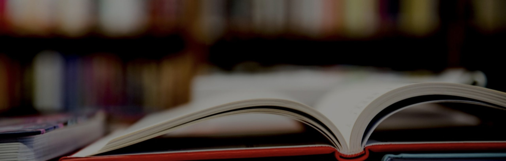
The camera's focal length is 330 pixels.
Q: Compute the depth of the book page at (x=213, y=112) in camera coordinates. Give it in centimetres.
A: about 19.0 cm
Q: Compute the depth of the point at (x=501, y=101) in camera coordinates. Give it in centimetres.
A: about 19.5 cm
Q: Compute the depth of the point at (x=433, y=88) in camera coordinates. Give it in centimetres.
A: about 19.0 cm
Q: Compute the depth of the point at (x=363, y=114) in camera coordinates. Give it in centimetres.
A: about 19.0 cm
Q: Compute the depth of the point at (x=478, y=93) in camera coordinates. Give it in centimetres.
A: about 19.3 cm
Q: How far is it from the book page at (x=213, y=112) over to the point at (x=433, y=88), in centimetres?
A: about 12.8 cm
